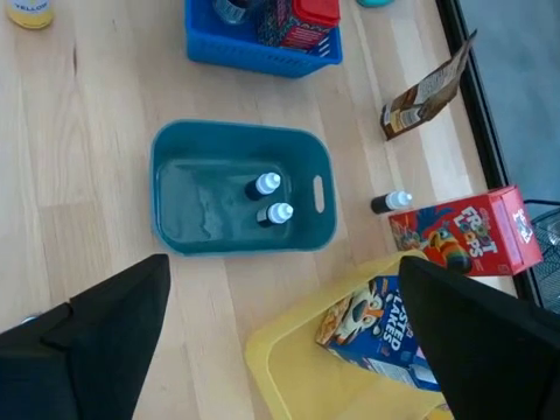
Question: To get the red carton at <473, 233> more centred, should the arm rotate the camera a bit right?
Answer: yes

Question: On a centred gripper, which side is a bumper pad against the red carton at <473, 233> least needed, right or left?
Answer: left

